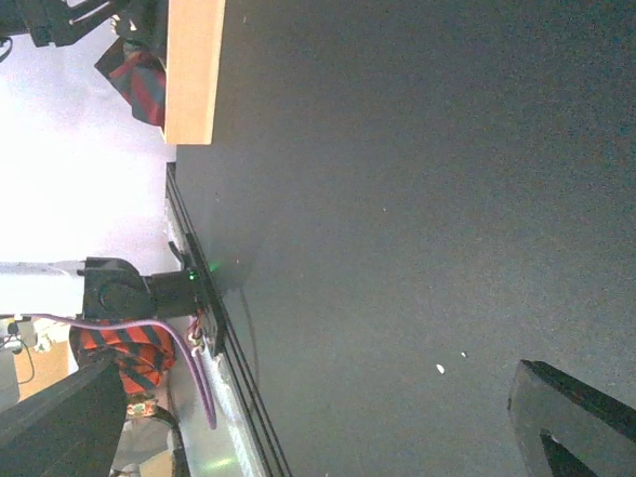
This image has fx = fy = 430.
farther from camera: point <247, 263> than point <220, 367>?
No.

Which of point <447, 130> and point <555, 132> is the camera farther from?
Point <447, 130>, I'd say.

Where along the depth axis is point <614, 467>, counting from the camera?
Depth: 65 millimeters.

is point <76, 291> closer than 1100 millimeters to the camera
Yes.

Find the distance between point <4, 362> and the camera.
About 992 millimeters.

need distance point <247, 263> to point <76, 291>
My estimate is 227 millimeters.

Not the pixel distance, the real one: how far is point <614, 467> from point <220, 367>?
Around 514 millimeters, point to point.

